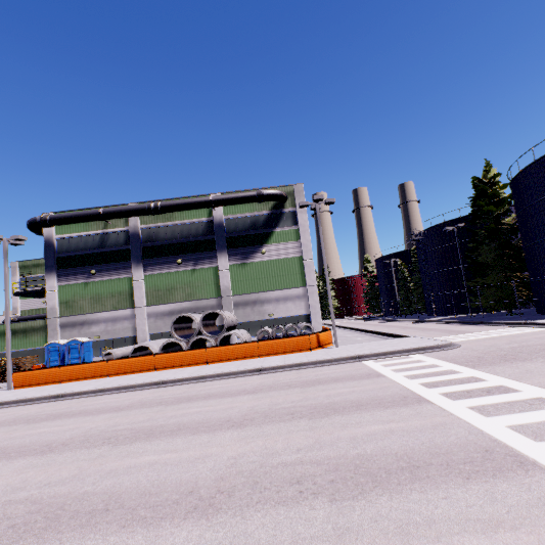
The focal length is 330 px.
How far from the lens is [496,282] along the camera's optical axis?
106ft

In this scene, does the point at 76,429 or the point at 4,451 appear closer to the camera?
the point at 4,451

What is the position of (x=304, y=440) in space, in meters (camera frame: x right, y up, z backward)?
(0.70, -3.62, -6.94)

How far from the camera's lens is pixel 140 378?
18420 mm

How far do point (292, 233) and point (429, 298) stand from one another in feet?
84.1

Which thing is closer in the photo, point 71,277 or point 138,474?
point 138,474

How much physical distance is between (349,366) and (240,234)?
19.5 m

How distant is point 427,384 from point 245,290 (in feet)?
72.6

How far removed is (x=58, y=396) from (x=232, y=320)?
1272 cm

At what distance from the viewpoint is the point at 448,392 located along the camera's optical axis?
8.95 metres

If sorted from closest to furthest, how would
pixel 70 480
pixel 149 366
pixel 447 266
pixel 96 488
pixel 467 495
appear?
pixel 467 495
pixel 96 488
pixel 70 480
pixel 149 366
pixel 447 266

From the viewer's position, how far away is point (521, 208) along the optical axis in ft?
90.8

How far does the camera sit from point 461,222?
40458 mm

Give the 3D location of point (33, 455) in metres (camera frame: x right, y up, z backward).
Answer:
(-6.05, -4.65, -8.46)

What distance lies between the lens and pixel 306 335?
2098 centimetres

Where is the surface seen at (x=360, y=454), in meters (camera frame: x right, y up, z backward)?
(1.63, -3.36, -5.88)

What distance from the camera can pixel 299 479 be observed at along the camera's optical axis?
531 cm

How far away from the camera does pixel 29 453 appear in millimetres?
8674

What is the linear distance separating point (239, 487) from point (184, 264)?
2745cm

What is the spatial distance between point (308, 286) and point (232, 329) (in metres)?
8.04

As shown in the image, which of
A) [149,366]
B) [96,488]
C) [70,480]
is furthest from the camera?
[149,366]

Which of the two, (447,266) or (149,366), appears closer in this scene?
(149,366)

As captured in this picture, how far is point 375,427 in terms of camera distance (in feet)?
23.2
